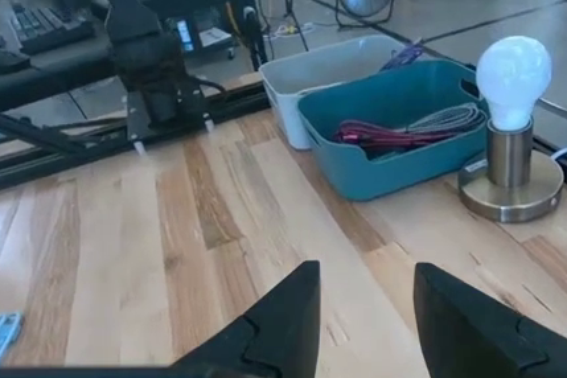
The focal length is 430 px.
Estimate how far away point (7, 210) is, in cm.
55.3
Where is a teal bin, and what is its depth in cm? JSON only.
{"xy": [386, 99], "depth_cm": 53.7}
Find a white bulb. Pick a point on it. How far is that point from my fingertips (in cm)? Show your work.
Where the fingertips would meet: at (369, 278), depth ≈ 10.9 cm
White bulb: at (516, 62), depth ≈ 33.8 cm
Forward = object depth − fingertip depth = 33.8 − 10.9 = 22.9 cm
Right of the fingertips ≈ 13.8 cm
Down from the fingertips ≈ -13.1 cm
Straight-line distance = √(forward² + right² + down²) = √(22.9² + 13.8² + (-13.1)²) = 29.8 cm
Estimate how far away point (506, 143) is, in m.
0.383
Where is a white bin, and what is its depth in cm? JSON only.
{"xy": [336, 64], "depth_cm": 63.7}
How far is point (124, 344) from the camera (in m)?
0.355
